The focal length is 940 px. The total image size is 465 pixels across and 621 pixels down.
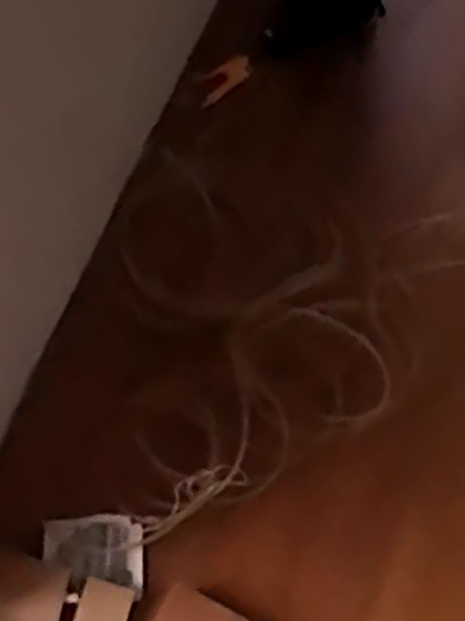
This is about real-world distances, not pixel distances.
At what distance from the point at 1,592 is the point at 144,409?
39.1cm

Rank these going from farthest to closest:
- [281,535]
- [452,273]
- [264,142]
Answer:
[264,142], [452,273], [281,535]

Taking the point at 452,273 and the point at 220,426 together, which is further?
the point at 452,273

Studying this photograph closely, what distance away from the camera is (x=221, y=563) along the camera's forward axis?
152.3cm

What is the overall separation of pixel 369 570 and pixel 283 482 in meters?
0.211

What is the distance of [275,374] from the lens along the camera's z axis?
1616 mm

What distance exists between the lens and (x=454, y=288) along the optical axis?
1.779 meters

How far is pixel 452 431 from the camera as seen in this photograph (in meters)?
1.626

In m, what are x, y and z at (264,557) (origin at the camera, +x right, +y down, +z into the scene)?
(0.054, 0.408, 1.523)

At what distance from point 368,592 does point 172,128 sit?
3.621ft

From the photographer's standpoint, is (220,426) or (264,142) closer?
(220,426)

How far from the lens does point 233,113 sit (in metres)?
2.160

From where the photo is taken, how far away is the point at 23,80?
98.5 centimetres

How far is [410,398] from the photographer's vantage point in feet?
5.426

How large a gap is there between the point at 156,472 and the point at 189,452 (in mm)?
66

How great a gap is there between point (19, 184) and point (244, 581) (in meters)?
0.771

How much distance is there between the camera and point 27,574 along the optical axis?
152.1 centimetres

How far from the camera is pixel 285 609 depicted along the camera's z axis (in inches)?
58.99

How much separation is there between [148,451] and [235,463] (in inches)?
6.13

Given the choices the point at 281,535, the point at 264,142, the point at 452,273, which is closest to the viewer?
the point at 281,535

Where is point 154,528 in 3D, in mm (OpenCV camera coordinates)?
(-133, 369, 1568)

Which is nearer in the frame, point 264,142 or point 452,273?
point 452,273

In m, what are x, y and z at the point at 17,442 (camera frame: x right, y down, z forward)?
(-0.378, 0.231, 1.632)
